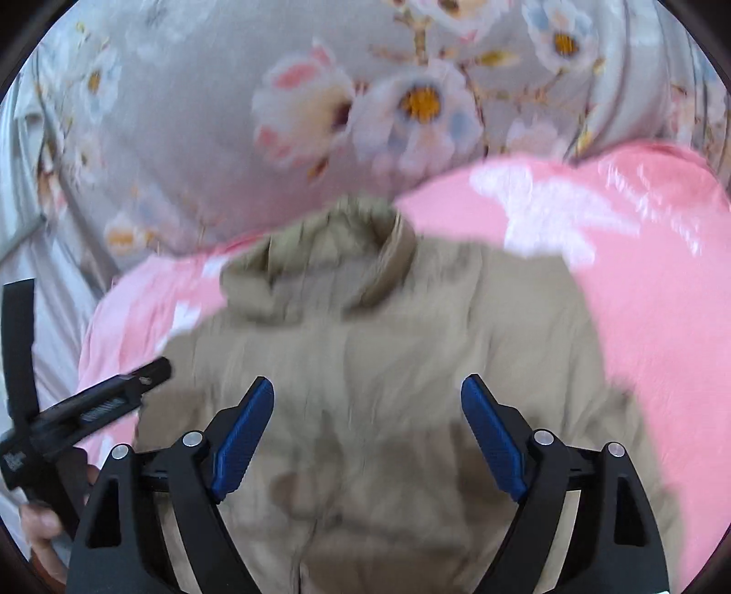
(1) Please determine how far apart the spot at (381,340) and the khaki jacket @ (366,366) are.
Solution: 0.023 m
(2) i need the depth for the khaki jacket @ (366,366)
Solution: 0.211 m
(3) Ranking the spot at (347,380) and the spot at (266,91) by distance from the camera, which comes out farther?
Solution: the spot at (266,91)
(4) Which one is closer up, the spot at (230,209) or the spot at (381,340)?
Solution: the spot at (381,340)
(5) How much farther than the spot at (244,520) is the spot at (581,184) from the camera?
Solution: 0.212 m
